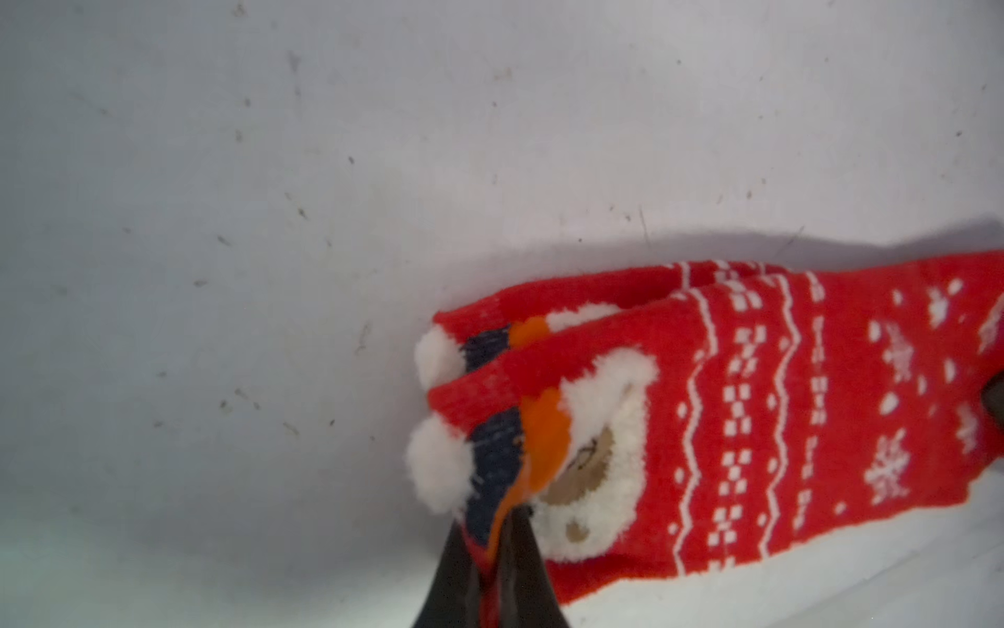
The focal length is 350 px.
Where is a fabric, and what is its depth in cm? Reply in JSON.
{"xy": [709, 411], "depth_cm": 9.1}
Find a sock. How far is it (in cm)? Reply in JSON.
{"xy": [538, 308], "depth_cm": 8.4}
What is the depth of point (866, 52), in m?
0.108
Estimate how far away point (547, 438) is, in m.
0.072
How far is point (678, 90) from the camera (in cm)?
9.4
